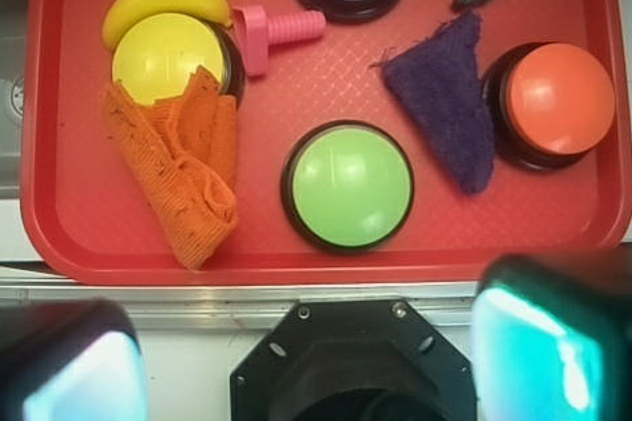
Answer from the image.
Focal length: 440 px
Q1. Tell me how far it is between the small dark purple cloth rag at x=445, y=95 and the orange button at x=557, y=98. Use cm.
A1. 6.9 cm

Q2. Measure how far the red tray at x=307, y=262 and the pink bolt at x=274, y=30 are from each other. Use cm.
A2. 15.4 cm

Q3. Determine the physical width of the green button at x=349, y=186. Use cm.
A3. 8.3 cm

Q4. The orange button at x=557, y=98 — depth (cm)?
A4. 26.9 cm

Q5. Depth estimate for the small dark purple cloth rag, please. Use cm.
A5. 28.2 cm

